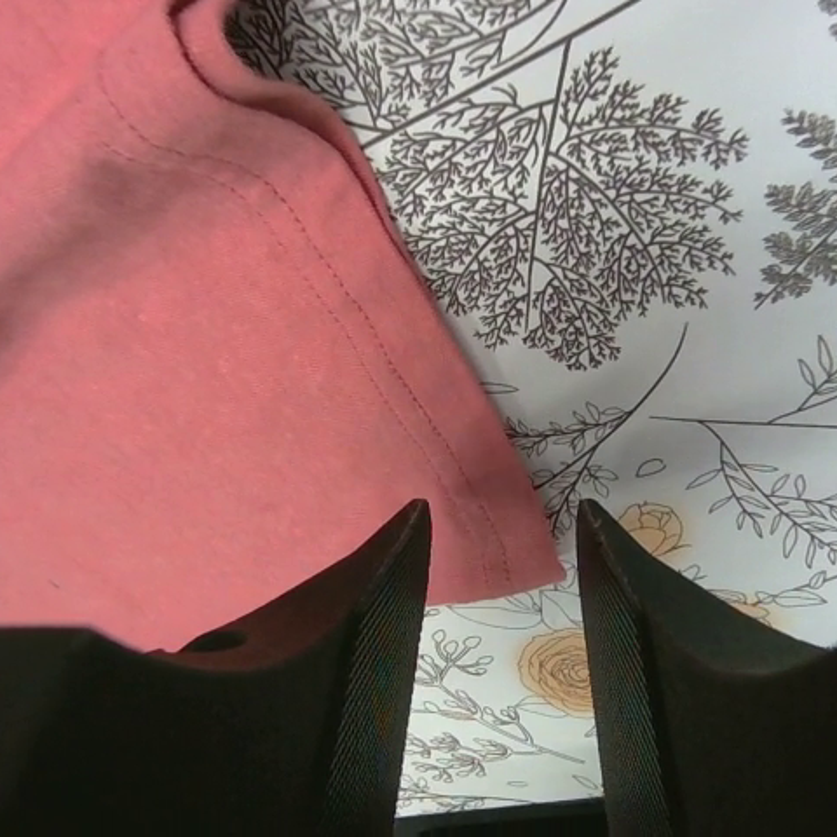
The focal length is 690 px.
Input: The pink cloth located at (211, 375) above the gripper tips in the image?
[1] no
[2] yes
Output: [2] yes
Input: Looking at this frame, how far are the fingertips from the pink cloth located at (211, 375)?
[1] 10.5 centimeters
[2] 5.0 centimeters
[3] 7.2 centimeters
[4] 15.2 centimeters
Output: [3] 7.2 centimeters
